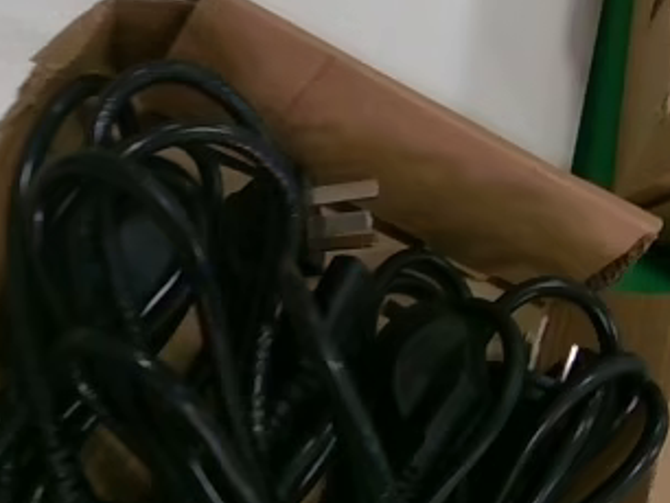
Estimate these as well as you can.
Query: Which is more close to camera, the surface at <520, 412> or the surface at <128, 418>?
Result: The surface at <128, 418>.
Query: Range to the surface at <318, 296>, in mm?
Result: About 267mm.
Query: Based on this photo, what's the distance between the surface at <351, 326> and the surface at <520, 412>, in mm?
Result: About 57mm.
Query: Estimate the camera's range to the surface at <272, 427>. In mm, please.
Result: About 249mm.
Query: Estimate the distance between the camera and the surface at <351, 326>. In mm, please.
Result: About 266mm.
